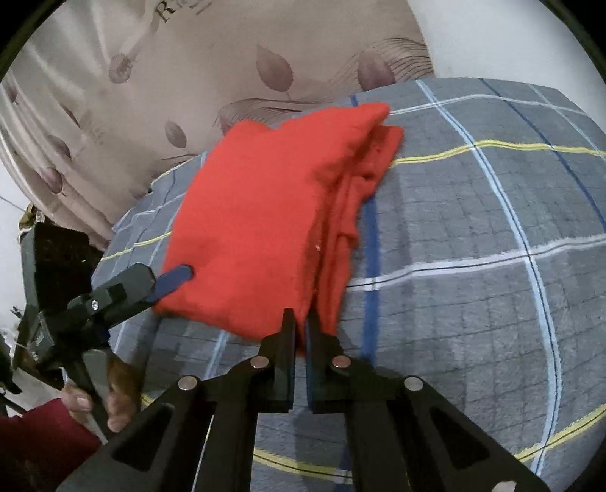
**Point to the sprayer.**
no sprayer visible

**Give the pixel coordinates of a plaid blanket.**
(474, 265)

